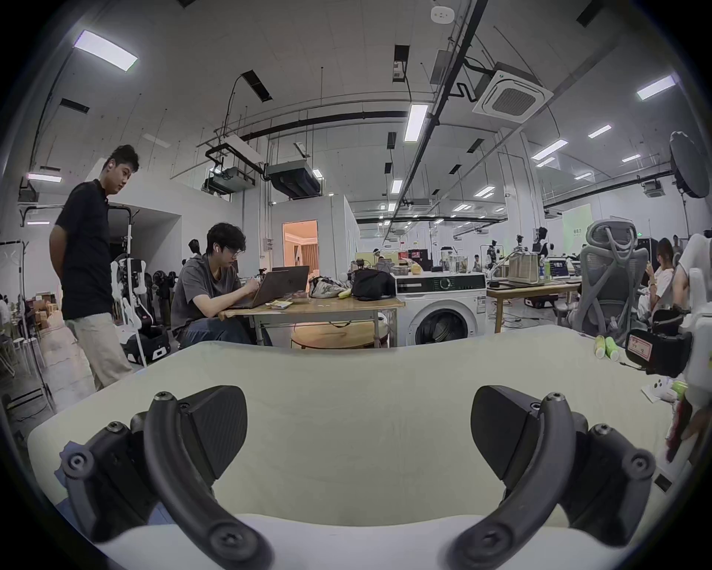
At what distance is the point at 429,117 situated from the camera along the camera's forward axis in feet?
9.662

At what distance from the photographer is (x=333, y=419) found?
427mm

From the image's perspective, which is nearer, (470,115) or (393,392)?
(393,392)

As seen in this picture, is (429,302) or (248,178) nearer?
(429,302)

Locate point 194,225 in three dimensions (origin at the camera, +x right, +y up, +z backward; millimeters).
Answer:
(-3744, 1404, -3815)

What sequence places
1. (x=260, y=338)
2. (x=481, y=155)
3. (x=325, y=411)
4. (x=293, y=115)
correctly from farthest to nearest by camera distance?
(x=481, y=155) → (x=293, y=115) → (x=260, y=338) → (x=325, y=411)

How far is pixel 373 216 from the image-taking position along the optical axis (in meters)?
7.889

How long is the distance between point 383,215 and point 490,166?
4.473 m

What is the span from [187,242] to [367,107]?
16.455 ft

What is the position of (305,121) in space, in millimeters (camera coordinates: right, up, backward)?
(-933, 3026, -3065)

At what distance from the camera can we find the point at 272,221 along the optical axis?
234.93 inches

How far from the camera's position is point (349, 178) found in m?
7.436

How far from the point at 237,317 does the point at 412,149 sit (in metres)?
7.732

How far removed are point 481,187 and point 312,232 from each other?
251.18 inches

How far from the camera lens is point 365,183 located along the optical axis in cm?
746.7

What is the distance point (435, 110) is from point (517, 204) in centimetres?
400.7

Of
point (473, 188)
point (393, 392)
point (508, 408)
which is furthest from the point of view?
point (473, 188)

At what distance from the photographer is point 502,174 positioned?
5091 mm

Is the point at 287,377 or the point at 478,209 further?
the point at 478,209

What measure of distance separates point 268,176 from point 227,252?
4712mm

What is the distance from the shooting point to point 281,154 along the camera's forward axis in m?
5.604

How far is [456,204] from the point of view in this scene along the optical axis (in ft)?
24.953

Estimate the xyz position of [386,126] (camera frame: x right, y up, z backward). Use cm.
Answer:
(91.8, 477.2, -513.4)
